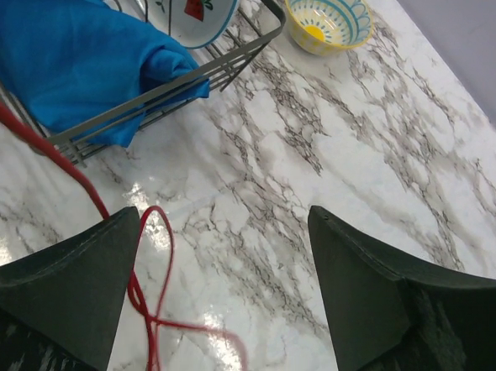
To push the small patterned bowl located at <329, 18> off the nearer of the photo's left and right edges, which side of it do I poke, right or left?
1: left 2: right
1
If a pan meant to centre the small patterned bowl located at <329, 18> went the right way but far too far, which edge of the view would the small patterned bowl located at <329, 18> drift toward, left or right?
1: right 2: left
2
